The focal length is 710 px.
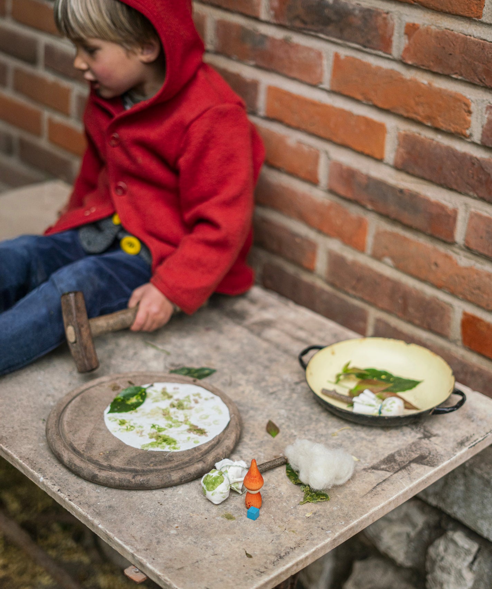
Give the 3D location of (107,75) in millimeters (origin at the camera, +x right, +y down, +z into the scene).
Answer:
(-310, -491, 1594)

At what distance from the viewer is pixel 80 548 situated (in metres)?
1.63

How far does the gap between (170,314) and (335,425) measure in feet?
1.50

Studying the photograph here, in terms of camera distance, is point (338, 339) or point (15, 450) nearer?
point (15, 450)

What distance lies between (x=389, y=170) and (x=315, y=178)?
22 centimetres

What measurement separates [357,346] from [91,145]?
920 millimetres

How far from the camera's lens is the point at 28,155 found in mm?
2566

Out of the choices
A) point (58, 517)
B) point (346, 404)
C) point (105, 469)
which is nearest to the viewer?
point (105, 469)

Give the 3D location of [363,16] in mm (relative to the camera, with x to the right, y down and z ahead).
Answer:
(245, -581, 1490)

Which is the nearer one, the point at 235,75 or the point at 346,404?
the point at 346,404

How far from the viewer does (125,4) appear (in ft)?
4.96

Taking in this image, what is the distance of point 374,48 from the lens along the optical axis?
4.90 feet

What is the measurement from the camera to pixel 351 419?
1369 mm

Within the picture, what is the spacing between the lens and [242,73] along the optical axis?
1.79 metres

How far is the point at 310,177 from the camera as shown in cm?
173

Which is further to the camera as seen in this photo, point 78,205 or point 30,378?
point 78,205

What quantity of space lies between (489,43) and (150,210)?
82 cm

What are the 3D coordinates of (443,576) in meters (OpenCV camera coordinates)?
(0.42, 0.61, 1.53)

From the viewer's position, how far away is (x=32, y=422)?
4.40 ft

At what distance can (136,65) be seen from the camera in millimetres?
1593

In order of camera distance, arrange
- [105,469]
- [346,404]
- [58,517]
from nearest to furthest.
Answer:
[105,469] < [346,404] < [58,517]

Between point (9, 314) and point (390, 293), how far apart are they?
846 millimetres

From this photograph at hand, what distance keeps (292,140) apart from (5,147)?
1.38 m
